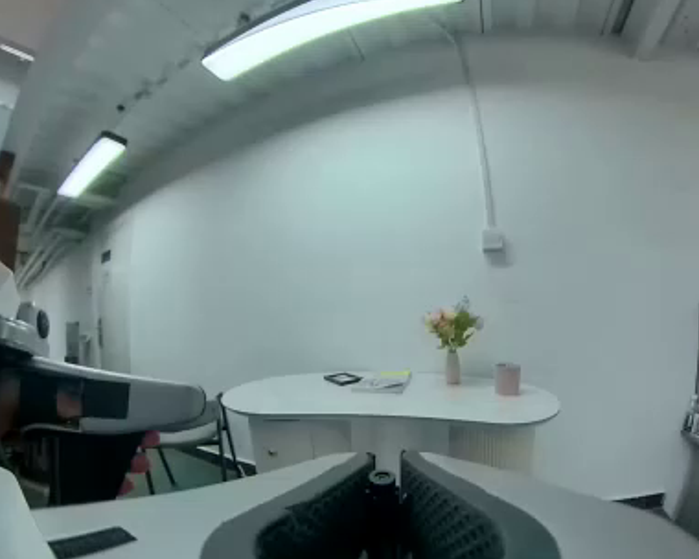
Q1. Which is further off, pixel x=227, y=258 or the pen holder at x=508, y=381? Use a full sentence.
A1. Ranking pixel x=227, y=258 and the pen holder at x=508, y=381 by depth, the farther comes out as pixel x=227, y=258.

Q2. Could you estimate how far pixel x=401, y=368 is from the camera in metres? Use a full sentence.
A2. Relative to the camera, pixel x=401, y=368 sits at a depth of 1.27 meters.

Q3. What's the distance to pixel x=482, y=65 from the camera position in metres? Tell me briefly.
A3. Looking through the camera, pixel x=482, y=65 is about 1.25 meters away.

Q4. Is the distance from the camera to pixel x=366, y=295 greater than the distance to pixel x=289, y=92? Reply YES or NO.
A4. NO

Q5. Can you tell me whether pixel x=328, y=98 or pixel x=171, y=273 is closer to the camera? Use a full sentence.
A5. In the depth comparison of pixel x=328, y=98 and pixel x=171, y=273, the closer one is pixel x=328, y=98.

